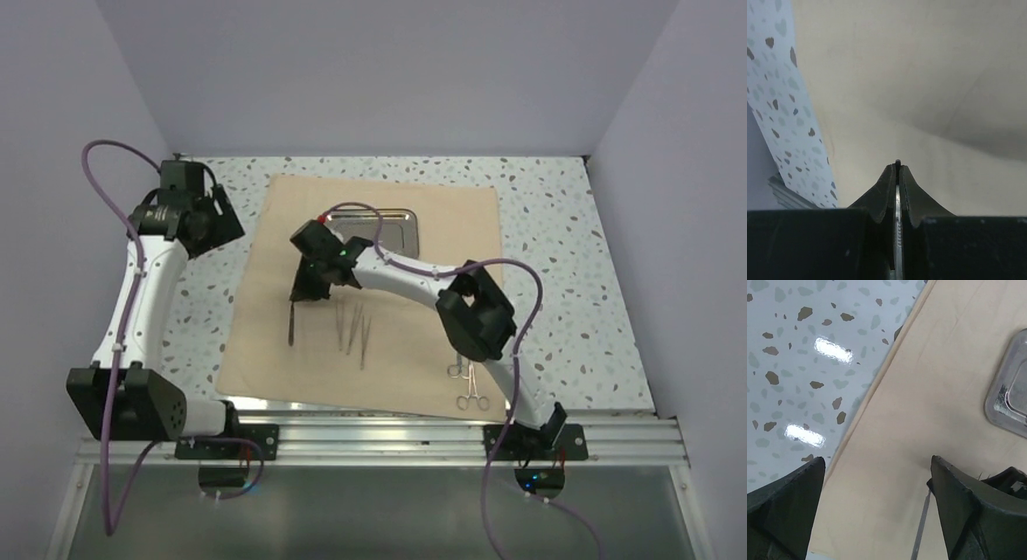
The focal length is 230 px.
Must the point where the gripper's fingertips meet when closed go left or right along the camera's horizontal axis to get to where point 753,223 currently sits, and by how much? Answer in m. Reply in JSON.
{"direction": "left", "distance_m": 0.027}

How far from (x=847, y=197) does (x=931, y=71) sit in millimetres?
236

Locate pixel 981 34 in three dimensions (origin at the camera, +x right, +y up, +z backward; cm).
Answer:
(5.3, 5.9, -12.6)

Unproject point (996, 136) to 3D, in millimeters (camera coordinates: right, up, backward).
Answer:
(73, 2, -149)

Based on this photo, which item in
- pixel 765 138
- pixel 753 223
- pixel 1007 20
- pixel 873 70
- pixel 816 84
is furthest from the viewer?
pixel 765 138

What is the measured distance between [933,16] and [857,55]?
7.6cm

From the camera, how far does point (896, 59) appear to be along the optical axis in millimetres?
169

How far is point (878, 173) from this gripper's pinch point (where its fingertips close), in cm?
11.0

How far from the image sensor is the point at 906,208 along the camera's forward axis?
0.258 feet

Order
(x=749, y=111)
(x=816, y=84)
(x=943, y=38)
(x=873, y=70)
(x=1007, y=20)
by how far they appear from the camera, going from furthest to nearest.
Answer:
1. (x=749, y=111)
2. (x=816, y=84)
3. (x=873, y=70)
4. (x=943, y=38)
5. (x=1007, y=20)

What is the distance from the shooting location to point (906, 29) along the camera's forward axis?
0.153 metres

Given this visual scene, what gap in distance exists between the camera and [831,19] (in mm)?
189

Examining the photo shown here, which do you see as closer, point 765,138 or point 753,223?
point 753,223

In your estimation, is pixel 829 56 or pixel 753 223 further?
pixel 829 56

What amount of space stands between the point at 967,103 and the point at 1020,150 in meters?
0.046

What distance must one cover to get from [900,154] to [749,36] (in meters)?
0.233

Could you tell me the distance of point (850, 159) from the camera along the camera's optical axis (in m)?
0.278

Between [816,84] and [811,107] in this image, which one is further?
[811,107]

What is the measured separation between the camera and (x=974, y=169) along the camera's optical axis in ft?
0.567

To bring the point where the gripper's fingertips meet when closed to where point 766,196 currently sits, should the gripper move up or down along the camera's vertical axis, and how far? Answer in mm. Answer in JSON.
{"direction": "down", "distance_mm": 110}

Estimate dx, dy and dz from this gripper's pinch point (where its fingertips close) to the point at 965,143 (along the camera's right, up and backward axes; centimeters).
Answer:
(5.1, 1.8, -1.8)

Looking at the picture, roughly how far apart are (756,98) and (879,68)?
0.851 ft

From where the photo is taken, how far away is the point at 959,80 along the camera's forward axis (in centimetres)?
14.7

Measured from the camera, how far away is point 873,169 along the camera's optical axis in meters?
0.258

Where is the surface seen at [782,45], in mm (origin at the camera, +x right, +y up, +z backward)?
(-111, 101, -251)

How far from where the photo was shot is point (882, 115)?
8.15 inches

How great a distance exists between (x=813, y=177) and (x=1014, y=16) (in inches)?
13.51
